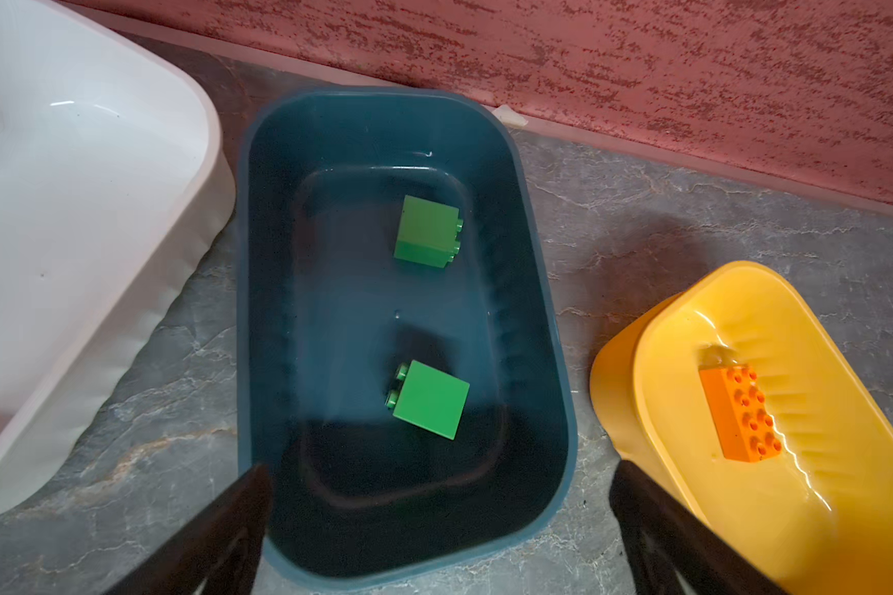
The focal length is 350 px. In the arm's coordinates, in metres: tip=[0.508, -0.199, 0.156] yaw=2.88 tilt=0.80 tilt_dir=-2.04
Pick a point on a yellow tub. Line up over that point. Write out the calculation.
Yellow tub: at (826, 512)
Where the gripper would land: (394, 439)
Error right in the picture ~ 0.341 m
Error up in the picture ~ -0.059 m
Picture right, in the arm's axes = (cos(yaw), sin(yaw)) = (cos(2.88), sin(2.88)) = (-0.966, 0.259)
Picture up, in the arm's axes = (-sin(yaw), cos(yaw)) = (-0.259, -0.966)
Move = error right * picture right + error up * picture up = 0.341 * (-0.966, 0.259) + (-0.059) * (-0.259, -0.966) = (-0.314, 0.145) m
Goal = tip + move = (0.508, -0.199) + (-0.314, 0.145) = (0.194, -0.054) m
Distance to move = sqrt((-0.314)**2 + 0.145**2) = 0.346 m
Lined up before the move (within 0.02 m)? 0.346 >= 0.02, so no
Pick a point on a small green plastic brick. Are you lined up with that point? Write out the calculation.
Small green plastic brick: at (430, 227)
Where the gripper would land: (394, 439)
Error right in the picture ~ 0.017 m
Error up in the picture ~ 0.126 m
Picture right, in the arm's axes = (cos(yaw), sin(yaw)) = (cos(2.88), sin(2.88)) = (-0.966, 0.259)
Picture up, in the arm's axes = (-sin(yaw), cos(yaw)) = (-0.259, -0.966)
Move = error right * picture right + error up * picture up = 0.017 * (-0.966, 0.259) + 0.126 * (-0.259, -0.966) = (-0.049, -0.117) m
Goal = tip + move = (0.508, -0.199) + (-0.049, -0.117) = (0.459, -0.316) m
Distance to move = sqrt((-0.049)**2 + (-0.117)**2) = 0.127 m
Lined up (within 0.02 m)? 0.127 >= 0.02, so no
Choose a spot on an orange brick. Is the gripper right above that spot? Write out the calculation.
Orange brick: at (750, 442)
Where the gripper would land: (394, 439)
Error right in the picture ~ 0.260 m
Error up in the picture ~ -0.008 m
Picture right, in the arm's axes = (cos(yaw), sin(yaw)) = (cos(2.88), sin(2.88)) = (-0.966, 0.259)
Picture up, in the arm's axes = (-sin(yaw), cos(yaw)) = (-0.259, -0.966)
Move = error right * picture right + error up * picture up = 0.260 * (-0.966, 0.259) + (-0.008) * (-0.259, -0.966) = (-0.249, 0.075) m
Goal = tip + move = (0.508, -0.199) + (-0.249, 0.075) = (0.259, -0.124) m
Distance to move = sqrt((-0.249)**2 + 0.075**2) = 0.260 m
Lined up (within 0.02 m)? 0.260 >= 0.02, so no
